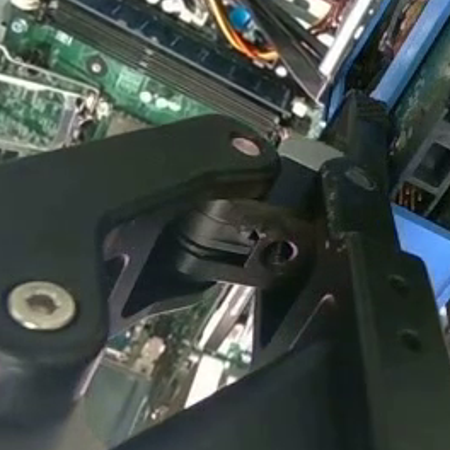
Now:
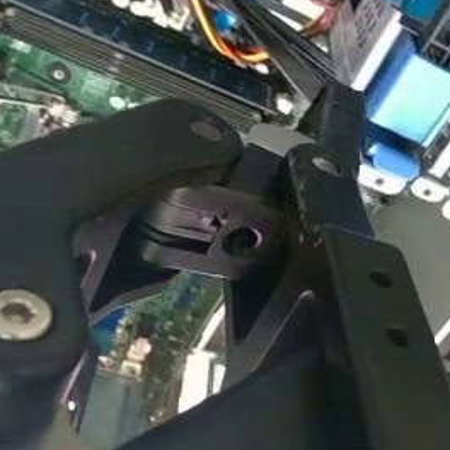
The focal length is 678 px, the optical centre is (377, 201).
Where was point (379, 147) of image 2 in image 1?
hidden
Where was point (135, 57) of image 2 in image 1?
[163, 52]
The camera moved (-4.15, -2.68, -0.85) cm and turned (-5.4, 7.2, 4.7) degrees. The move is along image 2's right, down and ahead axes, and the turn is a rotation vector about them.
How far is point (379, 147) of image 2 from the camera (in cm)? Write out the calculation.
Match in image 1: hidden, so can't triangulate
Depth ≈ 22.4 cm
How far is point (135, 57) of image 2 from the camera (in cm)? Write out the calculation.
Match in image 1: (163, 52)
Lens distortion: small
Corrected for the turn = (163, 52) rotated by (5.4, -7.2, -4.7) degrees = (43, -3)
Shift in x = 43 − 135 = -92 px
Pixels from centre = 43 − 377 = -334 px
Depth = (focal length × move right − pixels from centre × move ahead) / shift = (678 × (-4.15) − (-334) × (-0.85)) / (-92) = (-2813.7 − 283.9) / (-92) = -3097.6 / (-92) = 33.7 cm
